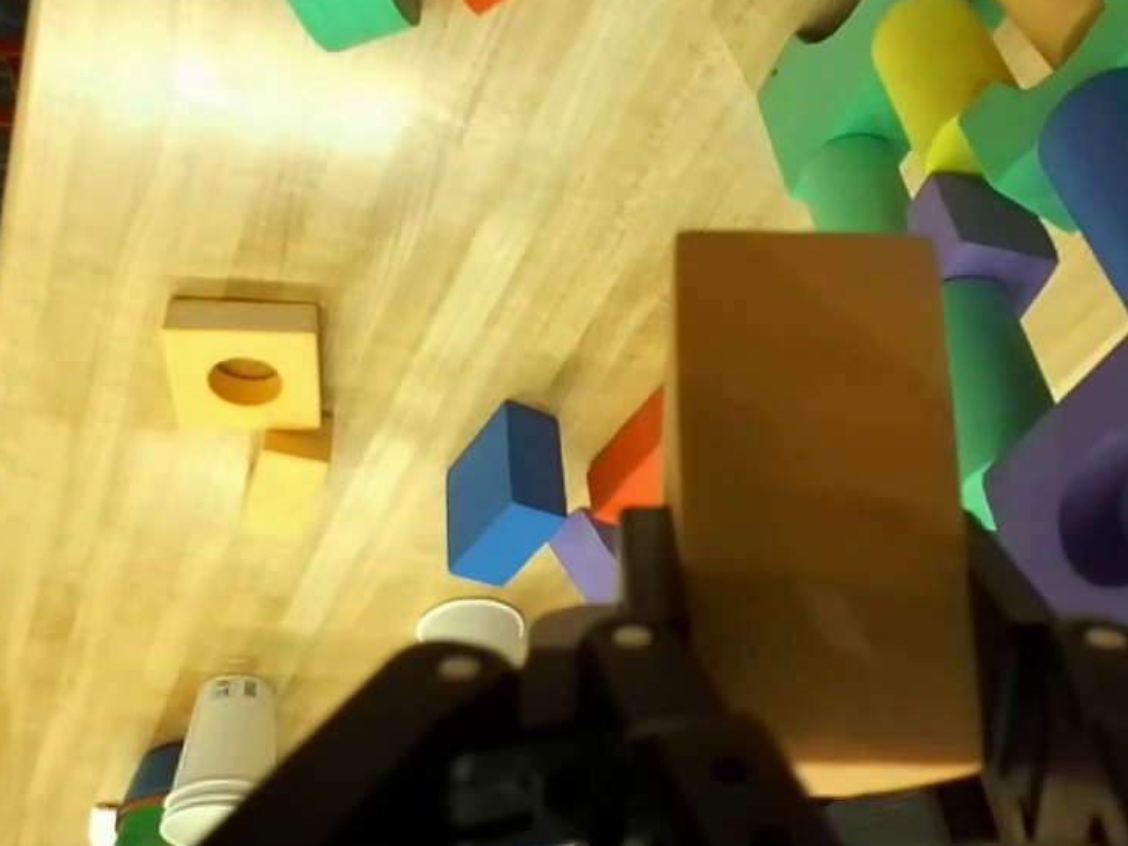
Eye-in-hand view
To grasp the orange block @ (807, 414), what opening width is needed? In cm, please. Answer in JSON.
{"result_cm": 3.9}
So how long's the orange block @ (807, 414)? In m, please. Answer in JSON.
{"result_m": 0.079}
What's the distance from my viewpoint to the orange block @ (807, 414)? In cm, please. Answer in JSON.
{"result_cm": 15.5}
